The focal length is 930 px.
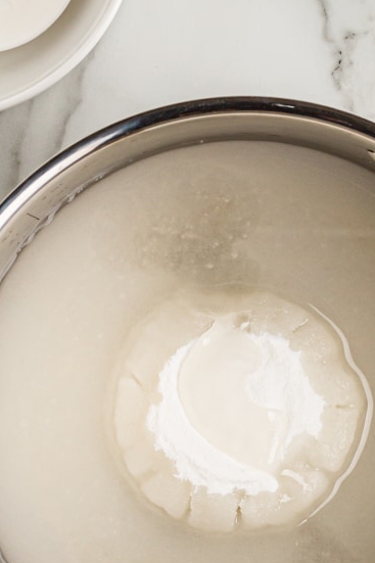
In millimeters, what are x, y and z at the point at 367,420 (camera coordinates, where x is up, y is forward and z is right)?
(-94, 622, 122)

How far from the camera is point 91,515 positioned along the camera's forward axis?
0.61 meters

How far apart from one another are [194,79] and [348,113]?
0.17m

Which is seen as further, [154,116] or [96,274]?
[96,274]

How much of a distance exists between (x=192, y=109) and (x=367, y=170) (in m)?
0.13

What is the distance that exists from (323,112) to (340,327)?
177mm

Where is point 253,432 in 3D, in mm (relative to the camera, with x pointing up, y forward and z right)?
(-102, 625, 45)

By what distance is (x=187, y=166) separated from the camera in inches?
23.2

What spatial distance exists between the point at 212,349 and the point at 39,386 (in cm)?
12

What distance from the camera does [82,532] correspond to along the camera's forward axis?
1.99ft

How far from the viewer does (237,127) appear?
554mm

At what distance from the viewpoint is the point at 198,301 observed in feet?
2.07

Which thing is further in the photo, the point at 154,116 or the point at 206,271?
the point at 206,271

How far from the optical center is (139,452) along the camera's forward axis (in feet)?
2.05

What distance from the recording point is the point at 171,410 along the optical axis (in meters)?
0.63

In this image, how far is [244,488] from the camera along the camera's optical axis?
62cm

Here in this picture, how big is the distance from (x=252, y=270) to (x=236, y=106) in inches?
6.0

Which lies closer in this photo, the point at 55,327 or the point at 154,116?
the point at 154,116

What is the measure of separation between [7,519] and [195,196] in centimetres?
24

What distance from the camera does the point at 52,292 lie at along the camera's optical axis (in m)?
0.60

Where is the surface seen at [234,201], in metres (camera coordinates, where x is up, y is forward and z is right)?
(0.05, 0.61, 0.03)
